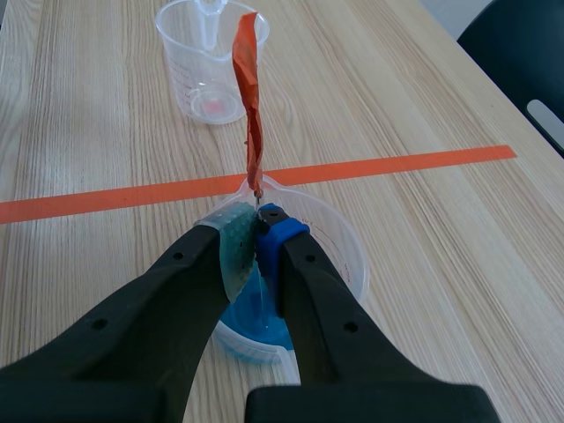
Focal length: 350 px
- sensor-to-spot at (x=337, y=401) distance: 5cm
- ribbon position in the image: (x=251, y=97)
